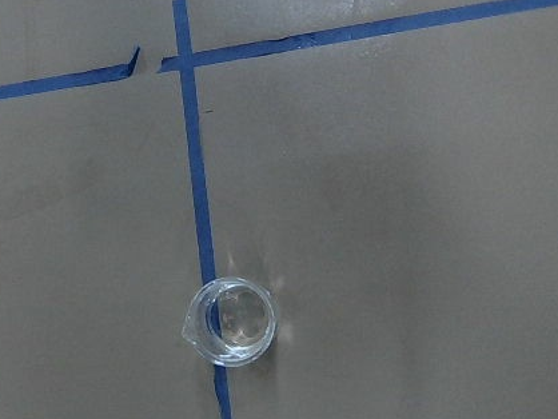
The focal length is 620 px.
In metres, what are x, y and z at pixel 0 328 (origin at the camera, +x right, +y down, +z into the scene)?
(-0.193, 0.083, 0.416)

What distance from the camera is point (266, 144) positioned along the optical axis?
0.41 meters

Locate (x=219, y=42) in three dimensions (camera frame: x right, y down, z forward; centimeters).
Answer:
(-4.1, -11.6, 42.4)

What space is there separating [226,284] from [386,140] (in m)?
0.14

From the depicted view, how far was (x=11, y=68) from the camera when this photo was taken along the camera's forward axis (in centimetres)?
43.4

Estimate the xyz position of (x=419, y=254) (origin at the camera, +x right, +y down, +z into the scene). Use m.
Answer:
(0.090, 0.029, 0.401)

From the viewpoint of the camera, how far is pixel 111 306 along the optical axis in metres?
0.41

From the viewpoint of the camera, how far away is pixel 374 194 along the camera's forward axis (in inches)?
16.02

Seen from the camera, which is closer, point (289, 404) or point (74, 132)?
point (289, 404)

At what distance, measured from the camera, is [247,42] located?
42.3 cm

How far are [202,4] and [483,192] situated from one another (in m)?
0.23

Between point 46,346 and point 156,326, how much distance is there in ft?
0.26

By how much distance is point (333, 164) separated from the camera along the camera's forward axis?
410 millimetres

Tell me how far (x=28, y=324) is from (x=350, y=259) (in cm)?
22.3

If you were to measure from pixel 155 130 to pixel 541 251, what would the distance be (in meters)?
0.26

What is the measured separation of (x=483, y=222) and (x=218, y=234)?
0.560ft

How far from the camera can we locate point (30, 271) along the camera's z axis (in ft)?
1.37

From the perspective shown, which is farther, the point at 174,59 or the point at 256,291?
the point at 174,59

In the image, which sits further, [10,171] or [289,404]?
[10,171]

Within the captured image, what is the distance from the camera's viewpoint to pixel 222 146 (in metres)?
0.42

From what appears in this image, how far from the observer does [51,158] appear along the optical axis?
42.5 centimetres
